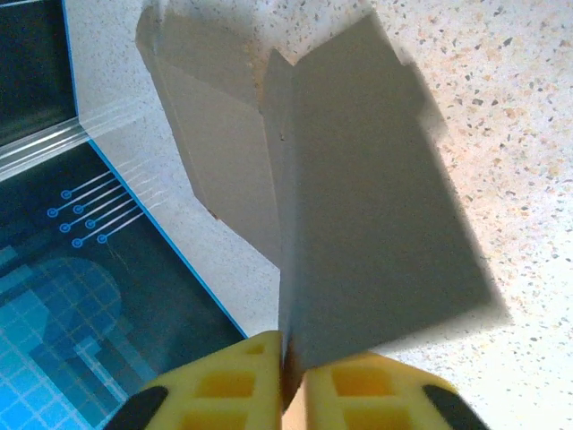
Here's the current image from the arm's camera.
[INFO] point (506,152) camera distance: 17.3 centimeters.
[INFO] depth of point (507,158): 17.4 centimeters.
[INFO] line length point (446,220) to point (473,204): 13.8 centimeters.
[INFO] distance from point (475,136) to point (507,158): 1.8 centimeters.
